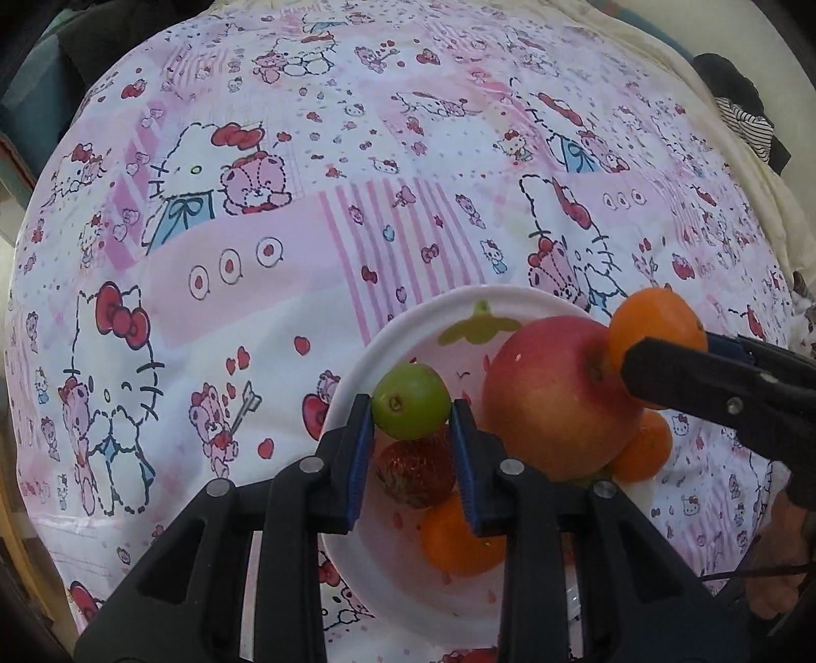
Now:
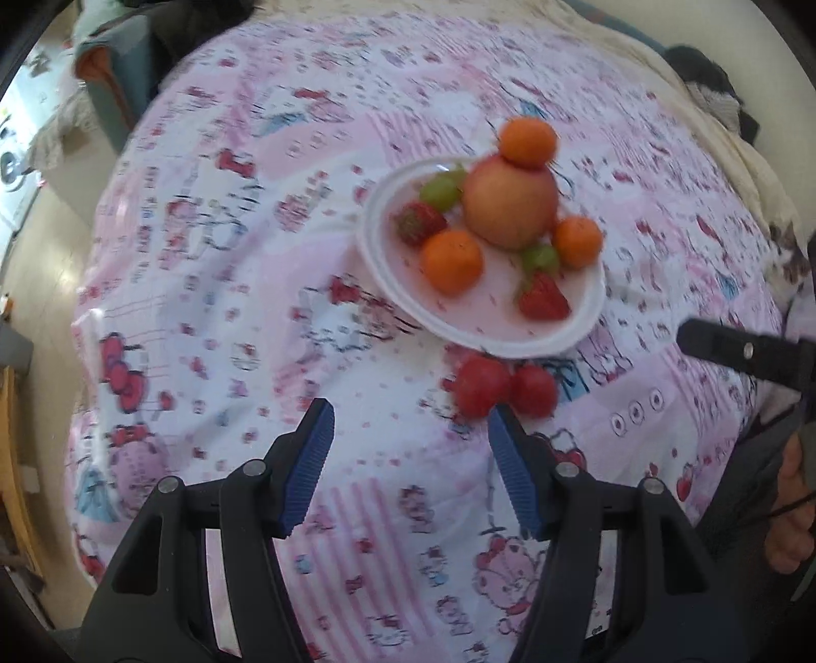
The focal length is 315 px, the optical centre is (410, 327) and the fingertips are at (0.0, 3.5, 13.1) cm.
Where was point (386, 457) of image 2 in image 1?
out of view
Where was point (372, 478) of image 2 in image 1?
out of view
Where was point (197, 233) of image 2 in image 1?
[99, 468]
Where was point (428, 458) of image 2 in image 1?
out of view
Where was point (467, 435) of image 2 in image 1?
out of view
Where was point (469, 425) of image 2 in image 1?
out of view
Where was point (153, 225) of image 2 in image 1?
[53, 416]
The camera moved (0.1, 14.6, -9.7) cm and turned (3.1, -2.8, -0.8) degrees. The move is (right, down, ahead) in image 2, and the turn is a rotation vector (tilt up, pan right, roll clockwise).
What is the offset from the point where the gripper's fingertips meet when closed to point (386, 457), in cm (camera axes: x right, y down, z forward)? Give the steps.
In image 1: out of view, so can't triangulate
Depth ≈ 14.9 cm
Right of the camera ≈ -1.2 cm
Down from the camera ≈ 6.6 cm
Offset = (right, down, depth) − fingertips = (-1.2, 6.6, 14.9) − (0.0, 3.5, 13.1) = (-1.2, 3.1, 1.8) cm
Would closing now pinch that exact spot? no
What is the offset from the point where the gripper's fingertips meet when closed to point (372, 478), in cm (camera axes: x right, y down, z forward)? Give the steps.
In image 1: out of view, so can't triangulate
Depth ≈ 14.1 cm
Right of the camera ≈ -1.9 cm
Down from the camera ≈ 7.4 cm
Offset = (right, down, depth) − fingertips = (-1.9, 7.4, 14.1) − (0.0, 3.5, 13.1) = (-1.9, 3.9, 1.0) cm
Would closing now pinch that exact spot? no
